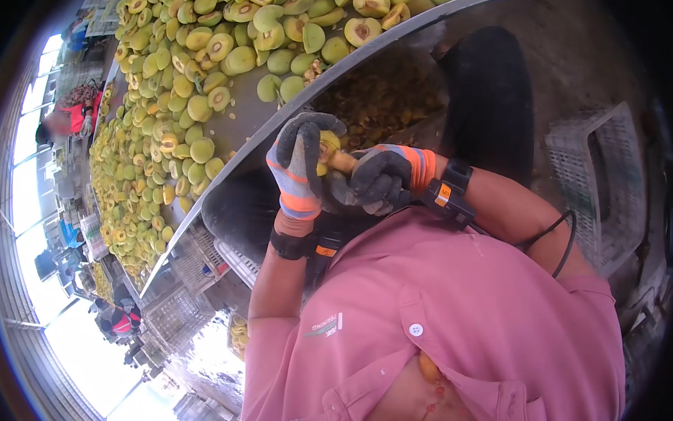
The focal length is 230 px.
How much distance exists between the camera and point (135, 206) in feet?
2.281

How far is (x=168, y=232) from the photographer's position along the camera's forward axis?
26.25 inches

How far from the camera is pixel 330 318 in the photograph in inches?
8.06

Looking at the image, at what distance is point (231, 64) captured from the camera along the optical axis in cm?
34.5

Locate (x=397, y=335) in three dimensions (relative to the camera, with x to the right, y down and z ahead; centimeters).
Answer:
(5.1, 10.3, 16.3)

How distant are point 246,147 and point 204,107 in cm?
17.5

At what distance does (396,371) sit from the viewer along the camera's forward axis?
13.2 centimetres

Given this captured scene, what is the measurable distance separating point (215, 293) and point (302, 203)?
1.620 metres

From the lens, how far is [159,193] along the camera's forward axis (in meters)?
0.601

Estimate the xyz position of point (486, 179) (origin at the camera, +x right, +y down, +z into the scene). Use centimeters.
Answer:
(19.4, -4.3, 24.6)

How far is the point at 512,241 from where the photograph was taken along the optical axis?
0.750ft

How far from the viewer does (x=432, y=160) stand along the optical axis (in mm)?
273

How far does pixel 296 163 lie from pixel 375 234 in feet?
0.543

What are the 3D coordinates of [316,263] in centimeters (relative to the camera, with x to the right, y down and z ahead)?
(-3.2, 8.3, 34.6)

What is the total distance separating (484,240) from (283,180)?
0.738 feet

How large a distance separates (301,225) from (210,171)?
0.324 m

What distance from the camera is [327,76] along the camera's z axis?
11.91 inches
